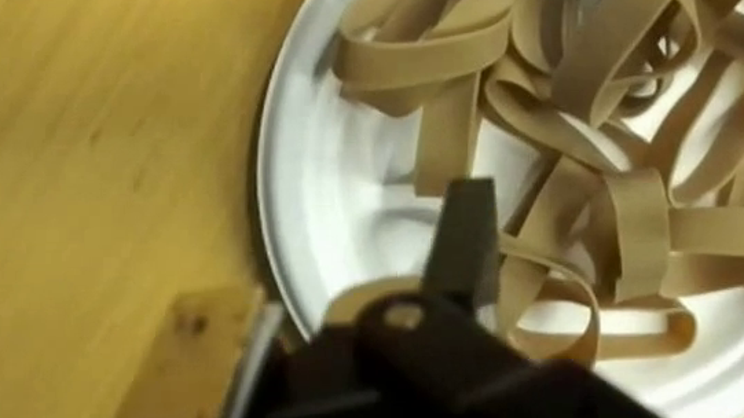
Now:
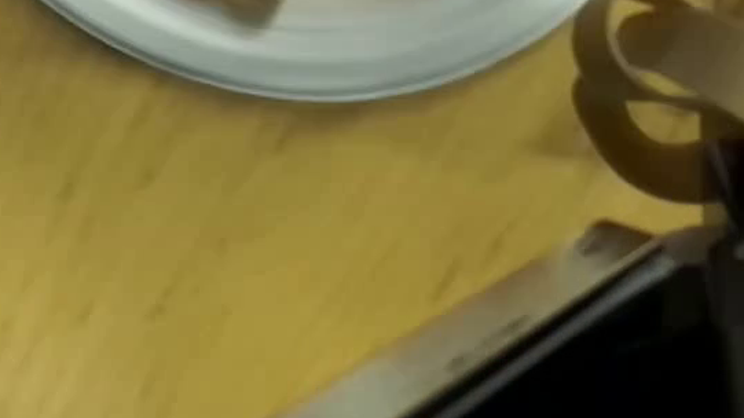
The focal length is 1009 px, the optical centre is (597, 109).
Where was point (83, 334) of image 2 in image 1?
out of view
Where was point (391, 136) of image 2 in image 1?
out of view
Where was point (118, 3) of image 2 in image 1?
hidden
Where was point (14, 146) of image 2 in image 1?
out of view
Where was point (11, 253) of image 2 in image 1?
out of view
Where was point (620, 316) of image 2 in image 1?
on the gripper
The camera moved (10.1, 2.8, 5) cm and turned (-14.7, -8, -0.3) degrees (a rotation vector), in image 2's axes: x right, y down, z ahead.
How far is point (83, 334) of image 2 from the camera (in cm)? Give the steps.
Match in image 1: out of view, so can't triangulate
Depth ≈ 28.6 cm
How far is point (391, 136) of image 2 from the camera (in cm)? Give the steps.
Match in image 1: out of view, so can't triangulate
Depth ≈ 26.8 cm
